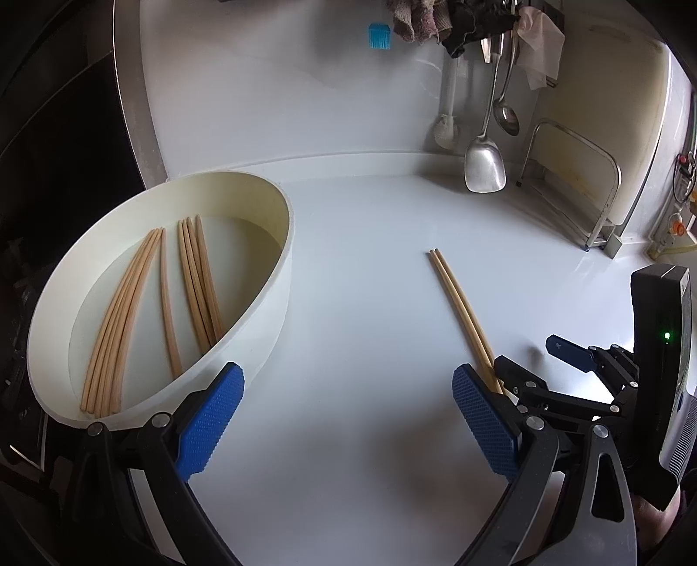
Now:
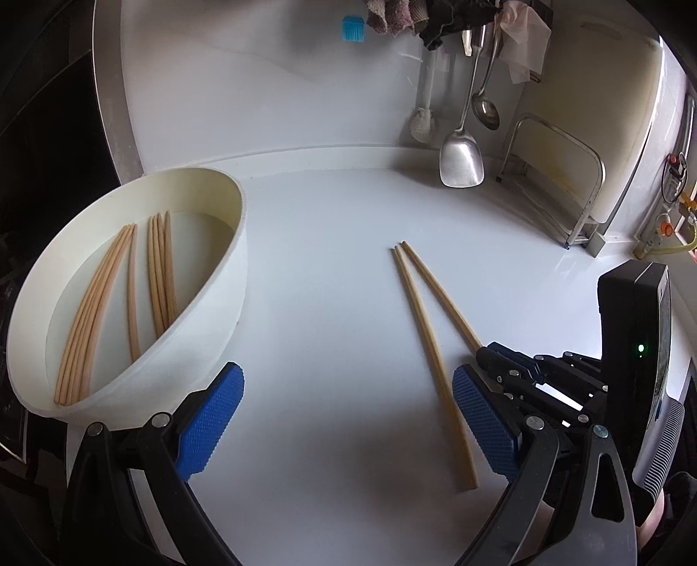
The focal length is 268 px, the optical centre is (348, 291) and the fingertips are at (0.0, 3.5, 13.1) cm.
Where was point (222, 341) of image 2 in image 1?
[270, 346]
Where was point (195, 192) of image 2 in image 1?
[228, 196]
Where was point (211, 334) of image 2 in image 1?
[263, 338]
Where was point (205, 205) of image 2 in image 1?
[238, 209]
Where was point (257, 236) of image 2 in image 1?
[297, 241]
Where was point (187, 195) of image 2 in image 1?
[219, 199]
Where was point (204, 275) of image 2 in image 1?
[244, 280]
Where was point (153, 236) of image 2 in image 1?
[184, 240]
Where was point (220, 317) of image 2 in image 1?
[272, 321]
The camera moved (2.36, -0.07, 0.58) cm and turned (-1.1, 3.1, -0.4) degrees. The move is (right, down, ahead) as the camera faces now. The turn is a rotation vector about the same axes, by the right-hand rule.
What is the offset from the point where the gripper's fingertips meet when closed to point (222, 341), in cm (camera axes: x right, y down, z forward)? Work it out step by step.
Same point in image 1: (270, 346)
Lens distortion: too large to triangulate
Depth ≈ 16.9 cm
Right of the camera ≈ -8.7 cm
Down from the camera ≈ 3.5 cm
Offset = (right, down, depth) − fingertips = (-8.7, 3.5, 16.9) − (0.0, 3.5, 13.1) = (-8.7, 0.0, 3.8) cm
If I closed now, would that point be between the fingertips? no
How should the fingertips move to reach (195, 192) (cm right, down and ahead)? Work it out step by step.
Same point in image 1: (228, 196)
Lens distortion: too large to triangulate
Depth ≈ 25.2 cm
Right of the camera ≈ -17.3 cm
Down from the camera ≈ -11.3 cm
Offset = (right, down, depth) − fingertips = (-17.3, -11.3, 25.2) − (0.0, 3.5, 13.1) = (-17.3, -14.8, 12.1) cm
If I closed now, would that point be between the fingertips? no
